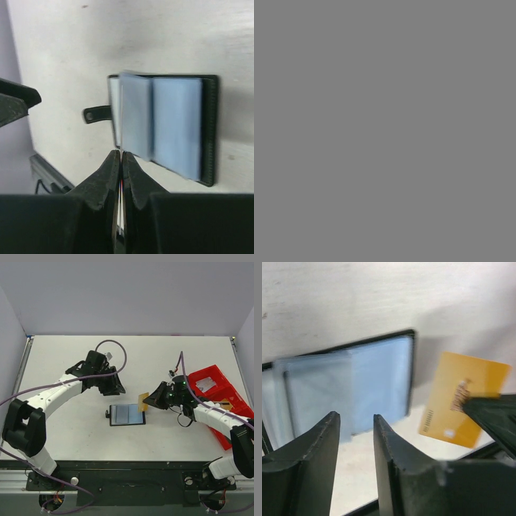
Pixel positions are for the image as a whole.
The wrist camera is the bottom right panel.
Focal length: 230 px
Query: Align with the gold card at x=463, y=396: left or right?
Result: Right
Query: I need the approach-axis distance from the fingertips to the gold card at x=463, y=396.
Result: About 0.039 meters
